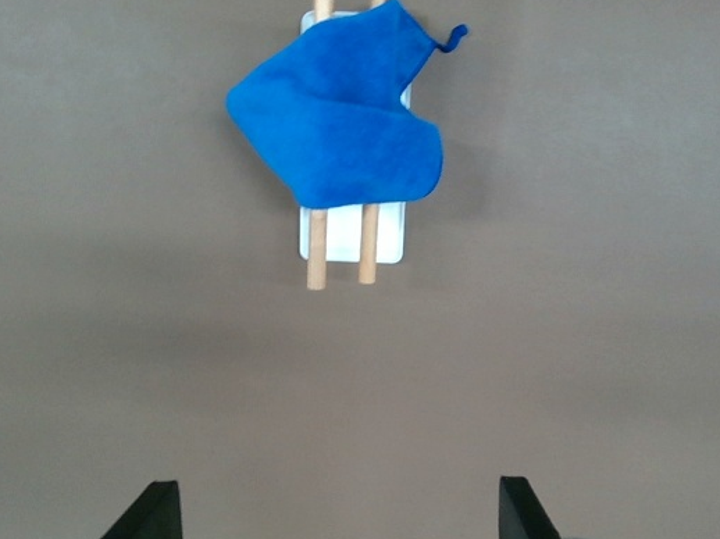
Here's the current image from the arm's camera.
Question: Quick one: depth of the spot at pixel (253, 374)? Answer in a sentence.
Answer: Measured from the camera, the spot at pixel (253, 374) is 59.0 cm away.

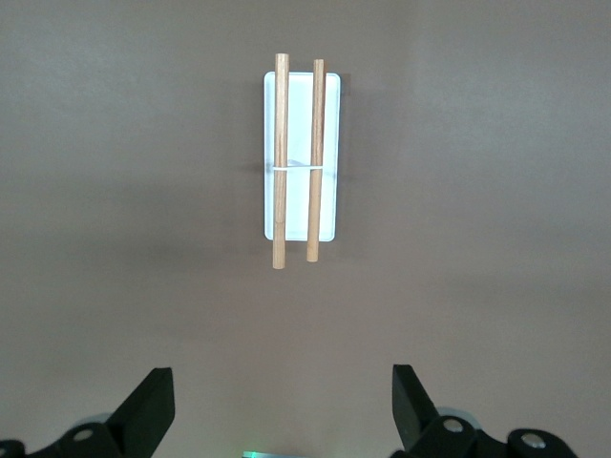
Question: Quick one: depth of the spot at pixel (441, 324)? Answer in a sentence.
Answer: Measured from the camera, the spot at pixel (441, 324) is 59.8 cm away.

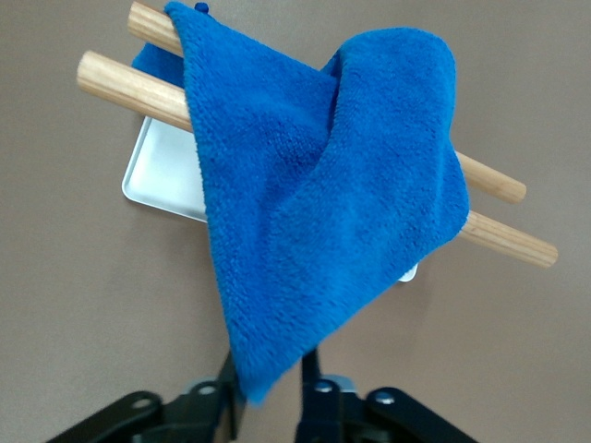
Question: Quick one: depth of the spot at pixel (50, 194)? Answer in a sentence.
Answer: Measured from the camera, the spot at pixel (50, 194) is 23.9 cm away.

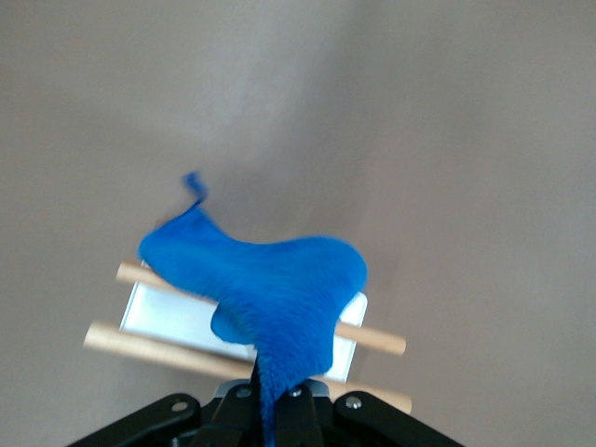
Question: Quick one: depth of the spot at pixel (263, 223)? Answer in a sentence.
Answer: Measured from the camera, the spot at pixel (263, 223) is 38.7 cm away.

